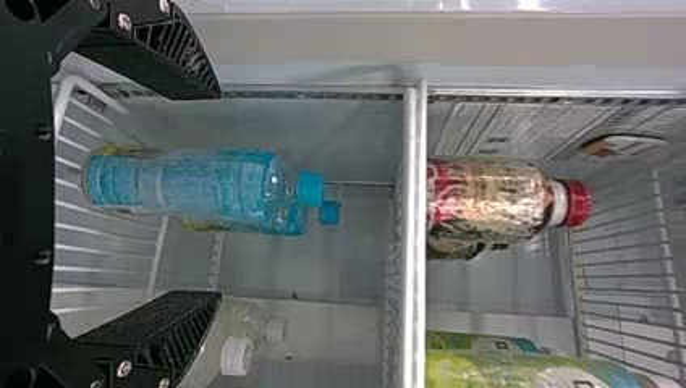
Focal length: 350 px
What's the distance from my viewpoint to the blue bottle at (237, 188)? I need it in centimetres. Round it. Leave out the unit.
28

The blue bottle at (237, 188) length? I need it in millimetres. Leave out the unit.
203

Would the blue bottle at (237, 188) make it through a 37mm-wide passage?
No.

